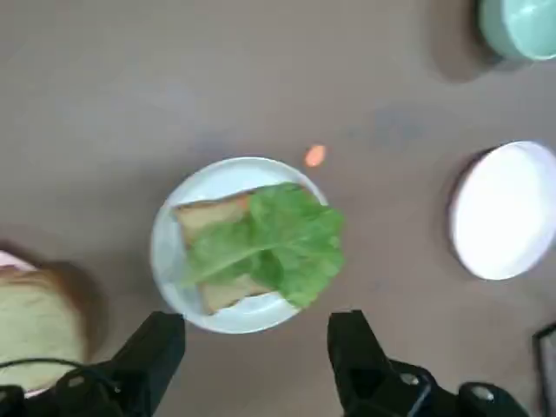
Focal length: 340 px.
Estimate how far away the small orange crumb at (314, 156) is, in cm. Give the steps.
True size: about 2.3 cm
Edges: (314, 145), (314, 167)
Apparent size = 167 - 145 = 22 px
Distance from the camera = focal length * true size / apparent size = 340 * 2.3 / 22 = 35.5 cm
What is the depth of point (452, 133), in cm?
40.7
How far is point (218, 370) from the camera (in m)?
0.378
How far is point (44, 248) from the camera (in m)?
0.305
